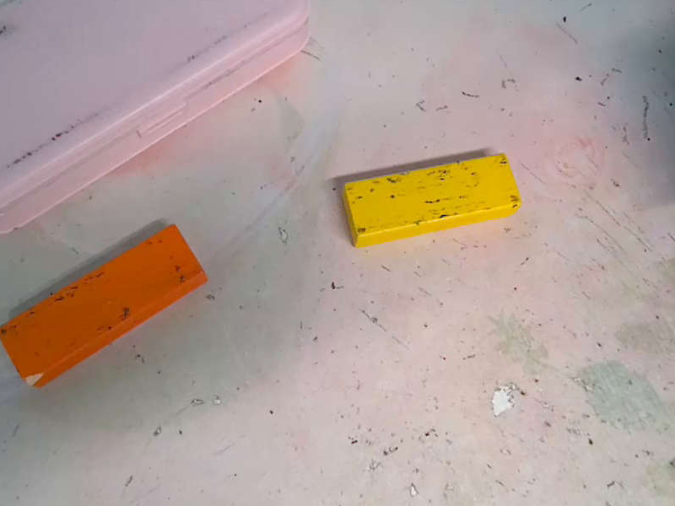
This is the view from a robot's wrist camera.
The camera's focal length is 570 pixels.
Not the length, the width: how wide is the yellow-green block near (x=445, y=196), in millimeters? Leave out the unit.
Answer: 31
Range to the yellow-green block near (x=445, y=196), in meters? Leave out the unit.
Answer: 0.292
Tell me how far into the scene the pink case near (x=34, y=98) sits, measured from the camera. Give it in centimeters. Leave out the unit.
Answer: 26.4
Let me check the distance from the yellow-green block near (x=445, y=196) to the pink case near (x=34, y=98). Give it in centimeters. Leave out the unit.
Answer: 20.1
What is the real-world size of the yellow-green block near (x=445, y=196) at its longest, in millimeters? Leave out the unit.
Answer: 90
